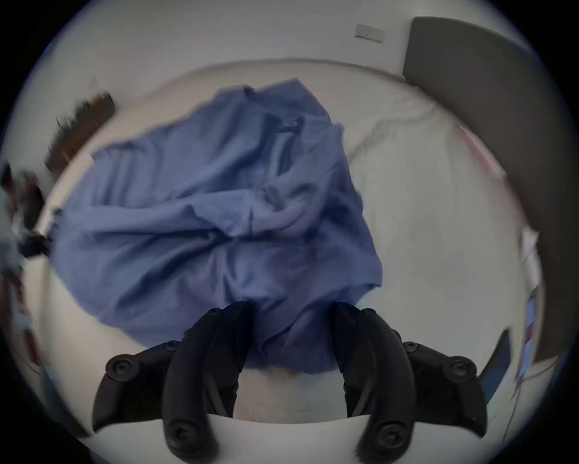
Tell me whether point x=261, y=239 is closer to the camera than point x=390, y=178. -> No.
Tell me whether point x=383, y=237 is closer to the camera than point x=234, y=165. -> Yes.
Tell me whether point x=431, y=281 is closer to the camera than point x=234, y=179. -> Yes.
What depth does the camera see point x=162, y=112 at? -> 10.2 inches.
